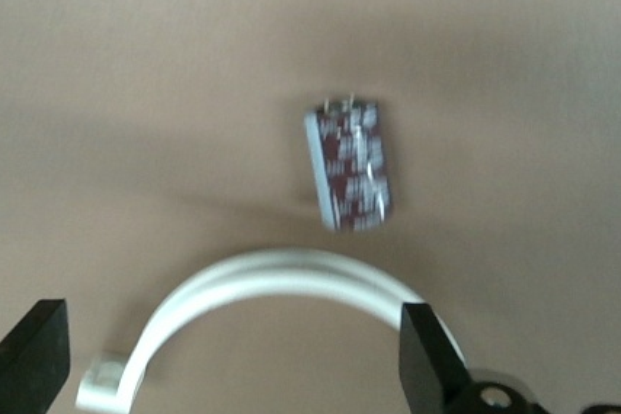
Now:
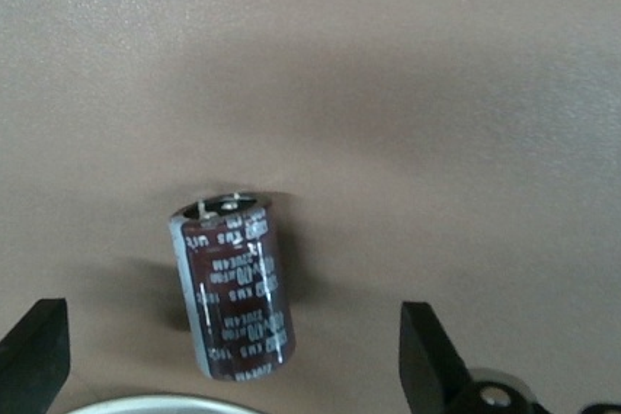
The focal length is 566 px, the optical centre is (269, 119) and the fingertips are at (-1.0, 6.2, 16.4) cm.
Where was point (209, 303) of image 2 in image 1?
[336, 172]
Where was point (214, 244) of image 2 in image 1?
[341, 131]
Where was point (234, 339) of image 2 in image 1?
[354, 199]
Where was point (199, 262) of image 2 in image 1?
[331, 143]
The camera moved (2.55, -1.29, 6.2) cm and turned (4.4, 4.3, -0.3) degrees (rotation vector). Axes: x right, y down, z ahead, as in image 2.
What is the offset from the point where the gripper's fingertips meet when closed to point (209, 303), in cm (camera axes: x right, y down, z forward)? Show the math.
Match in image 1: (336, 172)
Lens distortion: small
Corrected for the turn = (336, 172) rotated by (-4.4, -4.3, 0.3) degrees = (293, 216)
Shift in y = 216 - 303 = -87 px
Pixels from centre = 216 - 119 = 97 px
Depth = (focal length * move down - pixels from centre * move ahead) / shift = (566 * (-1.29) - 97 * 6.2) / (-87) = (-730.14 - 601.4) / (-87) = -1331.54 / (-87) = 15.3 cm
Right of the camera = (x - centre x) * depth / focal length = (209 - 269) * 15.3 / 566 = -1.6 cm
Down from the camera = (y - centre y) * depth / focal length = (303 - 119) * 15.3 / 566 = 5.0 cm
From the fingertips = (right, down, depth) - fingertips = (-1.6, 5.0, 15.3) - (-1.0, 6.2, 16.4) = (-0.6, -1.2, -1.1) cm
Between the fingers? maybe
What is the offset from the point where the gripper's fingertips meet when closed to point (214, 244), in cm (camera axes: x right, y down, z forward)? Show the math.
Match in image 1: (341, 131)
Lens distortion: small
Corrected for the turn = (341, 131) rotated by (-4.4, -4.3, 0.3) degrees = (298, 175)
Shift in x = 298 - 214 = 84 px
Pixels from centre = 298 - 269 = 29 px
Depth = (focal length * move right - pixels from centre * move ahead) / shift = (566 * 2.55 - 29 * 6.2) / 84 = (1443.3 - 179.8) / 84 = 1263.5 / 84 = 15.0 cm
Right of the camera = (x - centre x) * depth / focal length = (214 - 269) * 15.0 / 566 = -1.5 cm
Down from the camera = (y - centre y) * depth / focal length = (244 - 119) * 15.0 / 566 = 3.3 cm
From the fingertips = (right, down, depth) - fingertips = (-1.5, 3.3, 15.0) - (-1.0, 6.2, 16.4) = (-0.5, -2.9, -1.4) cm
Between the fingers? no
